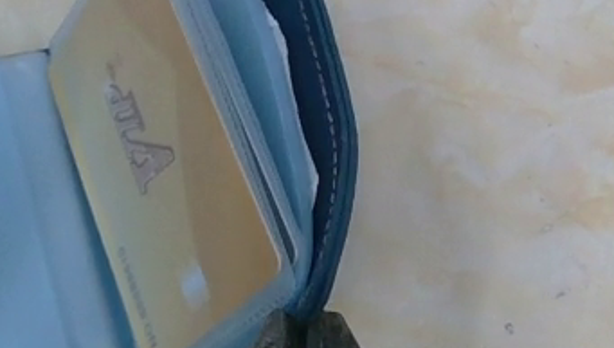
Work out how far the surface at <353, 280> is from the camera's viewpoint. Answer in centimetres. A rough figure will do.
20 centimetres
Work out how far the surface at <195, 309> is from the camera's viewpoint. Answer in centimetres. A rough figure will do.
16 centimetres
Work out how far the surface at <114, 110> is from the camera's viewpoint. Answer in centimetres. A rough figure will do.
18 centimetres
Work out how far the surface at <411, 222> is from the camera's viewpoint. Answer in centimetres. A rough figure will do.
21 centimetres
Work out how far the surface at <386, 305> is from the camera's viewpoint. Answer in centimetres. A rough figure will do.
20 centimetres
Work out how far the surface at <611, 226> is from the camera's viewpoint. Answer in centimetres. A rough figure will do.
21 centimetres
